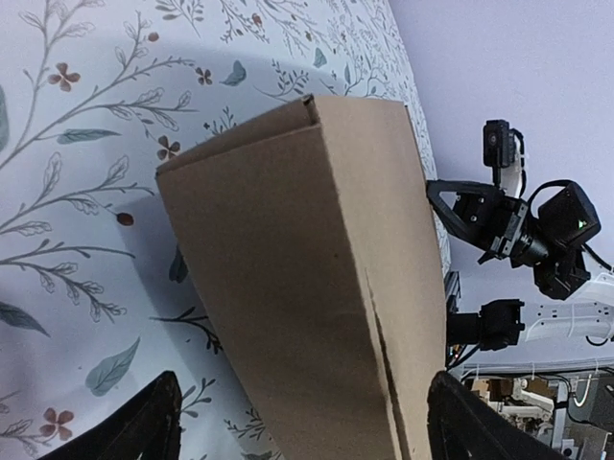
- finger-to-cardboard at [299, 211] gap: 0.057 meters
